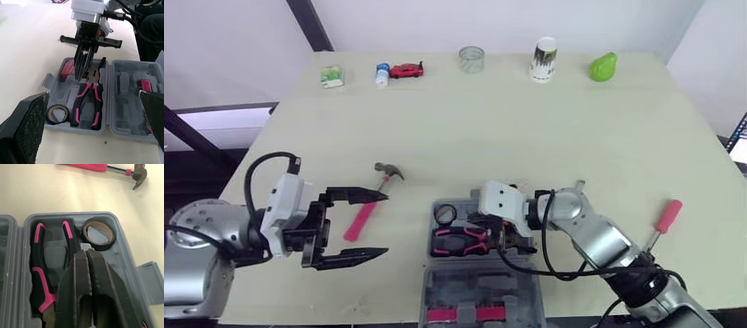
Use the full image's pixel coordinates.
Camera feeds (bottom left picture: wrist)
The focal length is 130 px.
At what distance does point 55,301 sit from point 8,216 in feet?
0.335

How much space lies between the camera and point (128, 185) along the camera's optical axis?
0.247 metres

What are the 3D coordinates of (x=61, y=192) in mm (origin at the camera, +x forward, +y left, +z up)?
(210, 33, 84)

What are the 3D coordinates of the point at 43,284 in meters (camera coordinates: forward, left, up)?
(0.119, 0.035, -0.035)

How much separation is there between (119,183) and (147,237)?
4.45 inches

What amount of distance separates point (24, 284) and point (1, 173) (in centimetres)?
19.7

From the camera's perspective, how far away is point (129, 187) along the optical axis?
24.6cm

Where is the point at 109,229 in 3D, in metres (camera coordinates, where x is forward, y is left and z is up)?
(0.168, -0.034, 0.021)

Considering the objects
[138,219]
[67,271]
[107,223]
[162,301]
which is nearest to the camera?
[67,271]

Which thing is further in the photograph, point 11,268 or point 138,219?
point 138,219

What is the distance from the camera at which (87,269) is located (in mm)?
67

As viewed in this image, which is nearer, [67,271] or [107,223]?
[67,271]

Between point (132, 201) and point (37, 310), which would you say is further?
point (132, 201)

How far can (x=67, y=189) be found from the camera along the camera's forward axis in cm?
21.5

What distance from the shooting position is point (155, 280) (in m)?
0.144

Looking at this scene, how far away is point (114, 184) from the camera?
0.795 ft

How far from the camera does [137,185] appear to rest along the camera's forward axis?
245 mm

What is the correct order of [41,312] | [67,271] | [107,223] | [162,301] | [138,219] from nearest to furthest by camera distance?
[67,271]
[41,312]
[162,301]
[107,223]
[138,219]

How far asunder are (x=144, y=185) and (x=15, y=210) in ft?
0.762

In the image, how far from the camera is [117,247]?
165 mm

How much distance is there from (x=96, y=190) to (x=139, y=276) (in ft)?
0.502

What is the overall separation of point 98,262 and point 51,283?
0.080m

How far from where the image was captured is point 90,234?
0.165 meters
